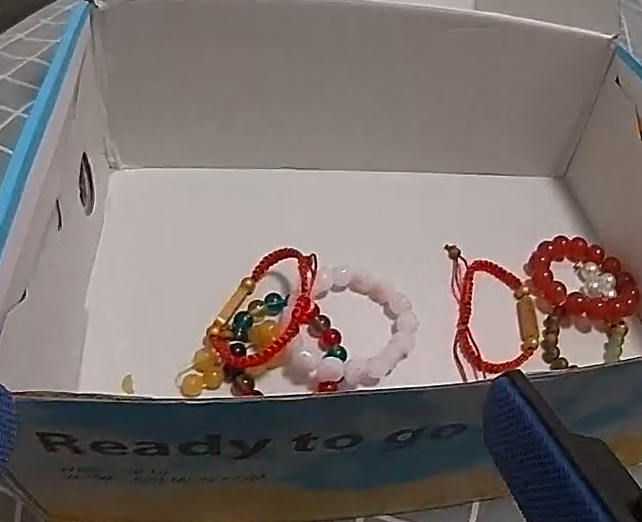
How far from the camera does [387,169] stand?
0.383 metres

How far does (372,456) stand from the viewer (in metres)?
0.173

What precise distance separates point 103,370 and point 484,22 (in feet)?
0.921

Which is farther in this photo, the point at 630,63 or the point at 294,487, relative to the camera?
the point at 630,63

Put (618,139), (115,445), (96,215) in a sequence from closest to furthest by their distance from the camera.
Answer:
(115,445) → (96,215) → (618,139)

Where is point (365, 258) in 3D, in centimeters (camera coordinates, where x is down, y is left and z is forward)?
(-0.1, -2.5, 32.7)

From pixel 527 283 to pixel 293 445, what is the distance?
218mm

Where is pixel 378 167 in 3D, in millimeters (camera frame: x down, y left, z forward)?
(-61, -38, 380)

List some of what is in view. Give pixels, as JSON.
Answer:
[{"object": "pink bead bracelet", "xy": [359, 326]}]

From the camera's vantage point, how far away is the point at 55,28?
47.2 centimetres

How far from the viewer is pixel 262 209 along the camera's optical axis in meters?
0.343

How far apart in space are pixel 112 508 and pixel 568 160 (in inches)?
14.51

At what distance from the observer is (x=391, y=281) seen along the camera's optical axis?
31.9cm

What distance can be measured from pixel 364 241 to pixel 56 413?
9.01 inches

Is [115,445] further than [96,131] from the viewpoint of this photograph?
No

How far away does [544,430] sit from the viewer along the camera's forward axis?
0.300ft

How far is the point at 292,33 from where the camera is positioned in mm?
302

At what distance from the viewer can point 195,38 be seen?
0.293 meters
